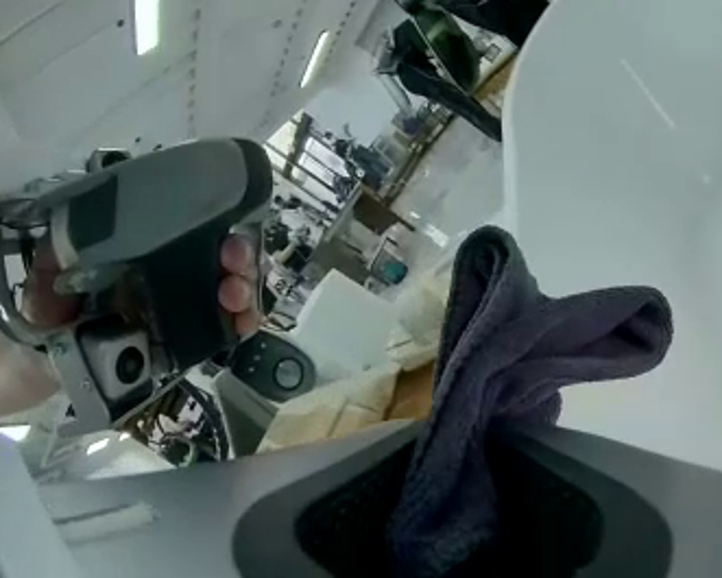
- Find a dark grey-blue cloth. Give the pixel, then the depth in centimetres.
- (500, 363), 9.0 cm
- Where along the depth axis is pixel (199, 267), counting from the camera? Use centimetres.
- 14.2 cm.
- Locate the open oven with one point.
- Not visible.
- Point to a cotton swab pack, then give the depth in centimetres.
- Cotton swab pack not visible.
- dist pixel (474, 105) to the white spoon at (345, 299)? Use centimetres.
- Can't see any white spoon.
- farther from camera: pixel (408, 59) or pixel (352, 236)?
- Pixel (352, 236).
